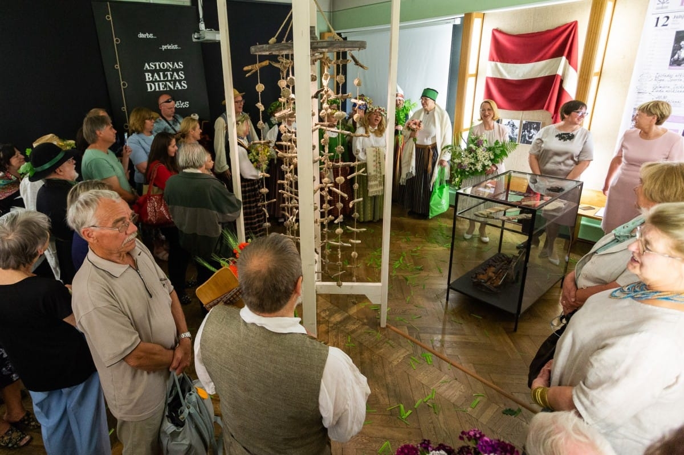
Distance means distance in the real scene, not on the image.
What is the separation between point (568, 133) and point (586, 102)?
42.8 inches

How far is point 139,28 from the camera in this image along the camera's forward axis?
4.88 meters

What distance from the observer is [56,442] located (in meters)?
1.97

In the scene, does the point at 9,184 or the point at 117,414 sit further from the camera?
the point at 9,184

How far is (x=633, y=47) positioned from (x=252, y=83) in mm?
5105

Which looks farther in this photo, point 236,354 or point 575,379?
point 575,379

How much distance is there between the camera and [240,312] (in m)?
1.32

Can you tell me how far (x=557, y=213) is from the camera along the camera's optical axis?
136 inches

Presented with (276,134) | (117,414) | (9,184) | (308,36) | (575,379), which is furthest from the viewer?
(276,134)

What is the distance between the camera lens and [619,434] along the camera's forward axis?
1321 mm

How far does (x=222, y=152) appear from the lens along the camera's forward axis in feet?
15.1

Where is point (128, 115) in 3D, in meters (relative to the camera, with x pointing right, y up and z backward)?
(-2.62, 1.38, -5.02)

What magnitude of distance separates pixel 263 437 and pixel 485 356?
2265 millimetres

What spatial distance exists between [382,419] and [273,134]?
3898mm

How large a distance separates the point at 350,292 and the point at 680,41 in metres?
4.26

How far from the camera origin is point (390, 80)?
267cm

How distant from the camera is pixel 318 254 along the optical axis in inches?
131

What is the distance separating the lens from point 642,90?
179 inches

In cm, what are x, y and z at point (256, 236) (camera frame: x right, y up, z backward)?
(-96, -10, -457)

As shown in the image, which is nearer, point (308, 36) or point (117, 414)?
point (117, 414)

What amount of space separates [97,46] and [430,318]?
482cm

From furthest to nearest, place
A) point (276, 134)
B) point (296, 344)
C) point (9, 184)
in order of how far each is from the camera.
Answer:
point (276, 134), point (9, 184), point (296, 344)

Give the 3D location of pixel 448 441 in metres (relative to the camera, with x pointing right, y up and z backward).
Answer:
(0.62, -1.25, -2.38)
